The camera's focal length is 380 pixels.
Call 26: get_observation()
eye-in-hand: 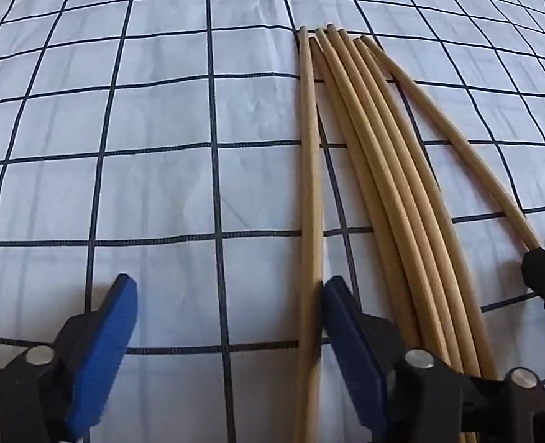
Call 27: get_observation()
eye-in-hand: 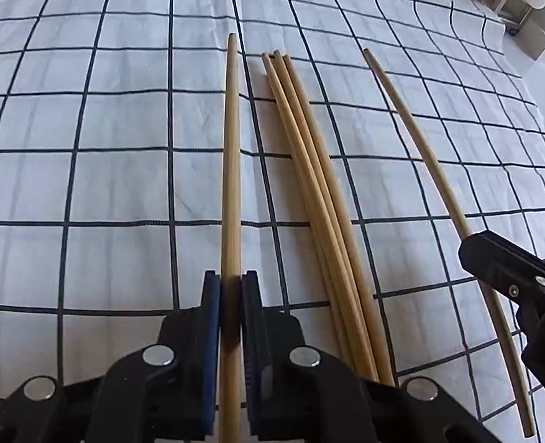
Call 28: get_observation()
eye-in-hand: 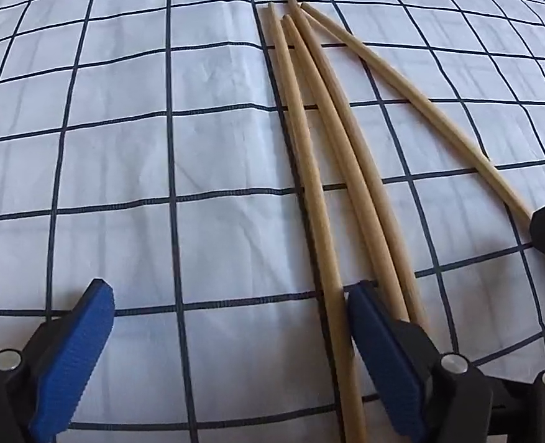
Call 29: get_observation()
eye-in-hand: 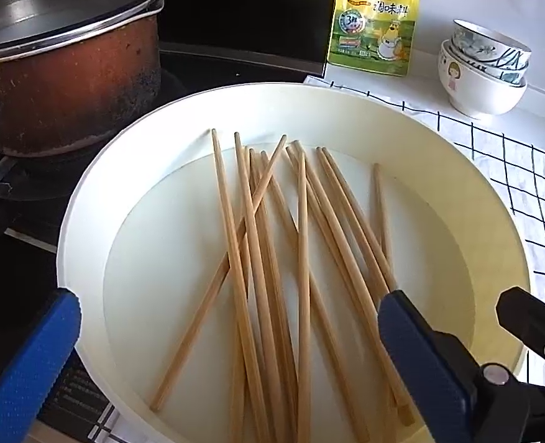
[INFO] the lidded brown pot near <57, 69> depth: 0.199 m
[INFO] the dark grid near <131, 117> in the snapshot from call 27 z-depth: 0.179 m
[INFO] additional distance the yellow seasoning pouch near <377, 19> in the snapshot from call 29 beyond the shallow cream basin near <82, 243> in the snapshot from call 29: 0.275 m
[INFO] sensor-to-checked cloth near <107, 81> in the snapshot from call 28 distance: 0.153 m
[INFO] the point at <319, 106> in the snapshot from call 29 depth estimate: 0.313 m
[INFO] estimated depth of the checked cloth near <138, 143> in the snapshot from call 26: 0.147 m
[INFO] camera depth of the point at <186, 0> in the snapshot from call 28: 0.180 m
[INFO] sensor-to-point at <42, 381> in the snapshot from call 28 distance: 0.066 m
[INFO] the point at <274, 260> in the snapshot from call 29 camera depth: 0.254 m
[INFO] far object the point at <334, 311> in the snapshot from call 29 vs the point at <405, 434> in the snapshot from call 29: The point at <334, 311> in the snapshot from call 29
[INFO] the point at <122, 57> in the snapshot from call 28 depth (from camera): 0.159 m
